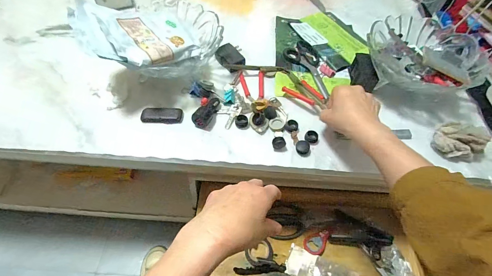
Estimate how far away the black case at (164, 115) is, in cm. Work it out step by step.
Edges: (140, 114), (183, 116)
True size ~ 8.0 cm
Size in the image = sqrt((183 - 140)**2 + (116 - 114)**2) = 43 px
Focal length ~ 260 px
Depth = focal length * true size / size in the image = 260 * 8.0 / 43 = 48.4 cm
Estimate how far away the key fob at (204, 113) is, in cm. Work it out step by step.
Edges: (216, 97), (196, 127)
True size ~ 6.8 cm
Size in the image = sqrt((216 - 196)**2 + (127 - 97)**2) = 36 px
Depth = focal length * true size / size in the image = 260 * 6.8 / 36 = 49.1 cm
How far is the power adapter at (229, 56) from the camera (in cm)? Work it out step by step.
Edges: (219, 47), (239, 69)
True size ~ 6.7 cm
Size in the image = sqrt((239 - 219)**2 + (69 - 47)**2) = 30 px
Depth = focal length * true size / size in the image = 260 * 6.7 / 30 = 58.1 cm
